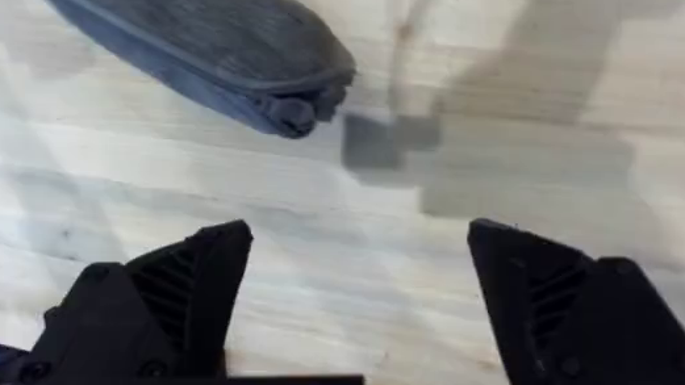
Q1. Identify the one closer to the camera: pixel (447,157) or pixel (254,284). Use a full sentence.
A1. Checking pixel (447,157) against pixel (254,284), the one with less depth is pixel (447,157).

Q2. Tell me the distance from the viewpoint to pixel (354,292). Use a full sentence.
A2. Pixel (354,292) lies at roughly 403 mm from the camera.

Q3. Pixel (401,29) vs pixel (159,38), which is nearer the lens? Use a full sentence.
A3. The nearer to the camera, of pixel (401,29) and pixel (159,38), is pixel (159,38).

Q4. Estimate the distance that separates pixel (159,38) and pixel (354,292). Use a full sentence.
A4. Pixel (159,38) and pixel (354,292) are 241 mm apart.

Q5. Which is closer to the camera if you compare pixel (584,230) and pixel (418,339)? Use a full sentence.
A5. Out of pixel (584,230) and pixel (418,339), closest to the camera is pixel (584,230).

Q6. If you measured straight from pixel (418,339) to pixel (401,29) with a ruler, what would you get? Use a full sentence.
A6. Measured point to point, pixel (418,339) and pixel (401,29) are 247 mm apart.

